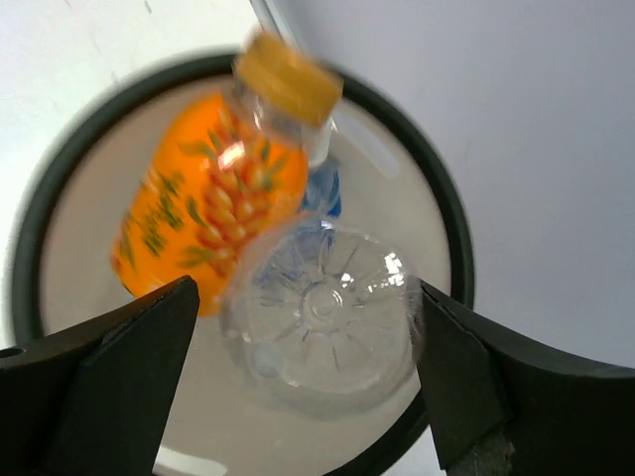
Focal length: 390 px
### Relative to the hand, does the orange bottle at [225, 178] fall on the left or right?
left

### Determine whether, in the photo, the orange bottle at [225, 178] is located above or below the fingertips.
Above

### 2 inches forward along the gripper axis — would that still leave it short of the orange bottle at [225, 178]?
Nope

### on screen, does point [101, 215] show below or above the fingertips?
Above

